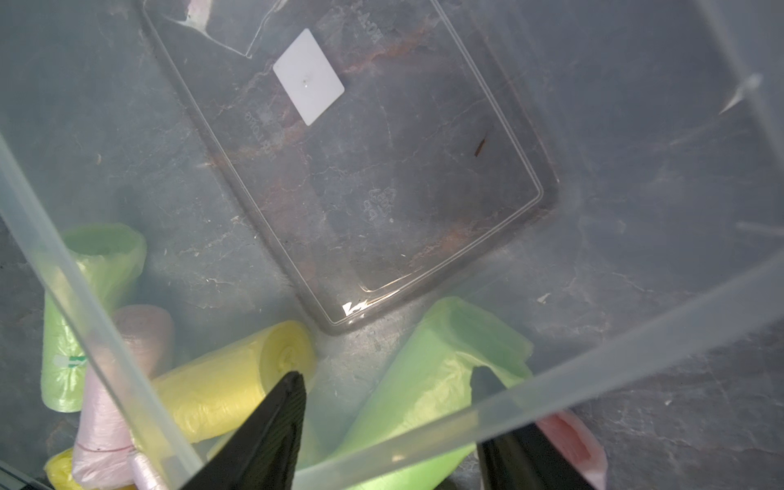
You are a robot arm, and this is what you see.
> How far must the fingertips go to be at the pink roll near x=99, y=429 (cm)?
26.0cm
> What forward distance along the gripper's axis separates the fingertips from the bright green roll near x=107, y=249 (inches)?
4.4in
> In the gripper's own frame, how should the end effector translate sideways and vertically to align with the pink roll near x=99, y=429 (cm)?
21.9cm left; 12.7cm down
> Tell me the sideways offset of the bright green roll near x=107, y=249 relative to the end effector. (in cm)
20.6cm left
